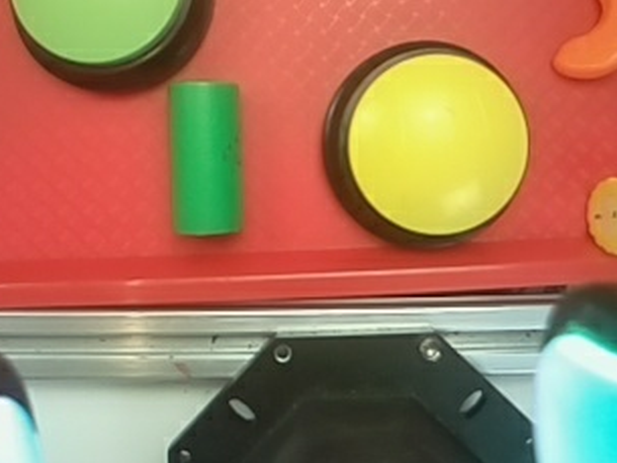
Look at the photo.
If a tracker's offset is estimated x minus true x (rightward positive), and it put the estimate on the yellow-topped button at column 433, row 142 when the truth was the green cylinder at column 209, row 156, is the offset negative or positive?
positive
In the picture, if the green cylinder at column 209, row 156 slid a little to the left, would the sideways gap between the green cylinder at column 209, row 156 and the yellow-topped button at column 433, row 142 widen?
yes
